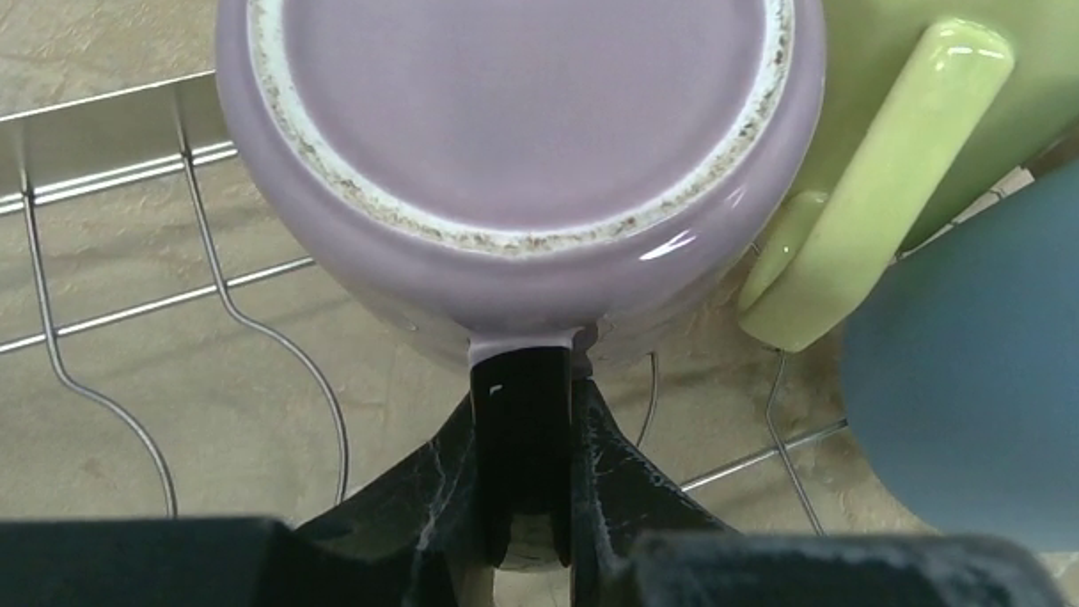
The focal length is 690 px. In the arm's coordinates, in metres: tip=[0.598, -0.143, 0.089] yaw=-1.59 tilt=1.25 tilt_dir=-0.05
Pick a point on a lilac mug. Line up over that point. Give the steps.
Lilac mug: at (522, 73)
Spot straight below the gripper: (538, 395)
Gap right in the image ~ -0.004 m
Gap up in the image ~ 0.026 m
Image right, in the arm's axes = (cos(yaw), sin(yaw)) = (cos(-1.59), sin(-1.59)) = (-0.019, -1.000)
Image up, in the arm's axes = (-sin(yaw), cos(yaw)) = (1.000, -0.019)
Move = gap right * image right + gap up * image up = -0.004 * (-0.019, -1.000) + 0.026 * (1.000, -0.019) = (0.026, 0.004) m
Goal = tip + move = (0.598, -0.143) + (0.026, 0.004) = (0.624, -0.139) m
Distance to move = sqrt(0.026**2 + 0.004**2) = 0.026 m
Lined up before moving (within 0.02 m)? 0.026 >= 0.02, so no
